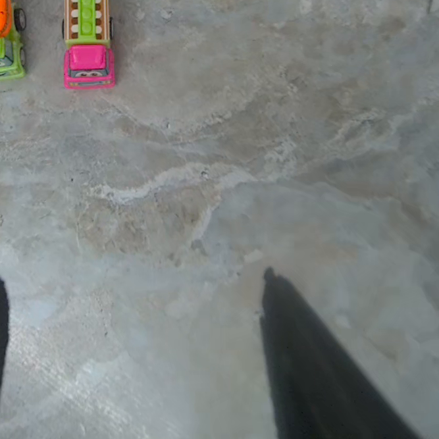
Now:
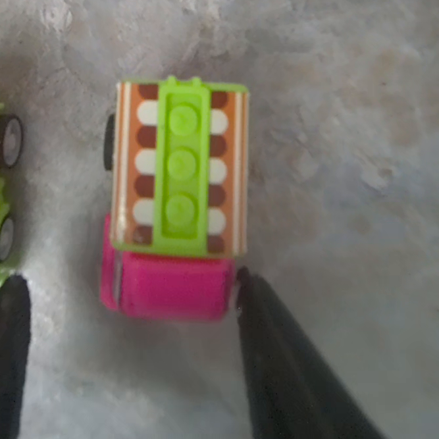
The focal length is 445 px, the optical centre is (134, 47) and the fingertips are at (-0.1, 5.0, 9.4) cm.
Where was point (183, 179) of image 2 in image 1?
[87, 18]
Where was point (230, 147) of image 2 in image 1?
[102, 7]
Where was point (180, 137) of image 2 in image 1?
[85, 5]
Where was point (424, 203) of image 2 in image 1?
[184, 21]
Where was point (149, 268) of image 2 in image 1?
[78, 48]
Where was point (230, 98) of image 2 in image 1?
out of view
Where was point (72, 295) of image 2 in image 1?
[50, 82]
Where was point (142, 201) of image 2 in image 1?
[73, 25]
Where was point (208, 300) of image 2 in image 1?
[99, 58]
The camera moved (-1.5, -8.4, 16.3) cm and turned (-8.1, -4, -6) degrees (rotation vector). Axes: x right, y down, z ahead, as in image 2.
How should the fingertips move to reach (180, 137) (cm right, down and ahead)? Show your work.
Same point in image 1: (85, 5)
Lens distortion: small, but non-square pixels can throw off triangulation
Depth: about 8.3 cm
Right of the camera = (x - centre x) * depth / focal length = (180 - 134) * 8.3 / 445 = 0.9 cm
Down from the camera = (y - centre y) * depth / focal length = (137 - 47) * 8.3 / 445 = 1.7 cm
From the fingertips = (right, down, depth) - fingertips = (0.9, 1.7, 8.3) - (-0.1, 5.0, 9.4) = (1.0, -3.3, -1.1) cm
Would closing now pinch that exact spot? no
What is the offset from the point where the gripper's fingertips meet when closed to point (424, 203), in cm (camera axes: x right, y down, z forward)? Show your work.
Same point in image 1: (184, 21)
Lens distortion: small
With the camera's turn undone = (184, 21) rotated by (8.1, 4, 6) degrees = (223, -36)
Disparity in y = -36 - 203 = -239 px
Pixels from centre = -36 - 47 = -83 px
Depth = (focal length * move down - pixels from centre * move ahead) / disparity = (445 * (-8.4) - (-83) * 16.3) / (-239) = (-3738 - (-1352.9)) / (-239) = -2385.1 / (-239) = 10.0 cm
Right of the camera: about 6.6 cm
Down from the camera: about 3.3 cm
From the fingertips = (right, down, depth) - fingertips = (6.6, 3.3, 10.0) - (-0.1, 5.0, 9.4) = (6.7, -1.7, 0.6) cm
Would closing now pinch that exact spot? no
